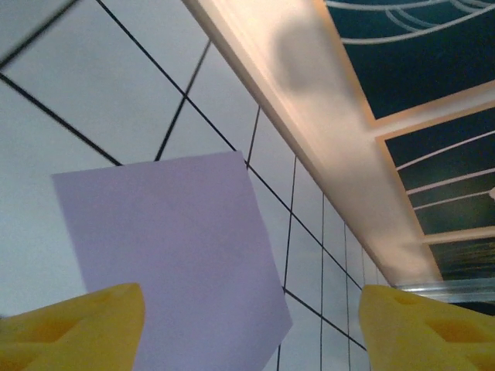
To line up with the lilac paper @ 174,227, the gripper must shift left.
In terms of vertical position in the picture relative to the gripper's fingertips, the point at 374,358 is further down.
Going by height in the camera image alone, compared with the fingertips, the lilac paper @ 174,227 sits higher.
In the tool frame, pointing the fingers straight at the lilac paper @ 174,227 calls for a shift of 5.5 centimeters left and 5.5 centimeters down.
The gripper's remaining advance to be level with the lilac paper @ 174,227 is 12.0 centimeters.
